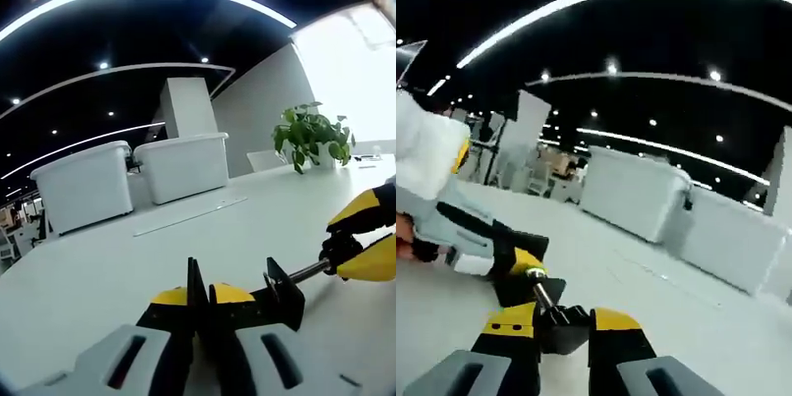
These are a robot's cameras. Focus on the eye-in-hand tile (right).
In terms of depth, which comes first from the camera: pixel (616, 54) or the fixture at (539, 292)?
Of the fixture at (539, 292) and pixel (616, 54), the one nearer the lens is the fixture at (539, 292).
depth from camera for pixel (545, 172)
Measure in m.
The distance from the camera to pixel (545, 172) is 3.352 meters.
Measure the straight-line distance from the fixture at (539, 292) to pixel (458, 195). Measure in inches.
The distance separating the fixture at (539, 292) and pixel (458, 195) is roughly 4.8 inches.
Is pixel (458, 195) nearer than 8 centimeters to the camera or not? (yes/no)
no
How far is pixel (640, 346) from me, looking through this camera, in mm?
The distance between the lens and pixel (640, 346) is 66 millimeters.
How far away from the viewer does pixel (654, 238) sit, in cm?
Pixel (654, 238) lies at roughly 72.5 centimeters from the camera.
